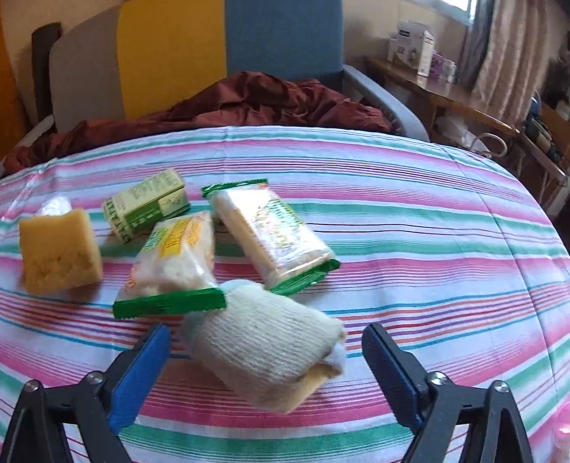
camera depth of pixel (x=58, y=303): 13.4 cm
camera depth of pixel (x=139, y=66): 60.0 cm
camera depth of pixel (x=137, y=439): 8.5 cm
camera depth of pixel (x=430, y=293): 16.7 cm
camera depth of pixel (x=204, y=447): 9.0 cm
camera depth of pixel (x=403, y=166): 28.3 cm
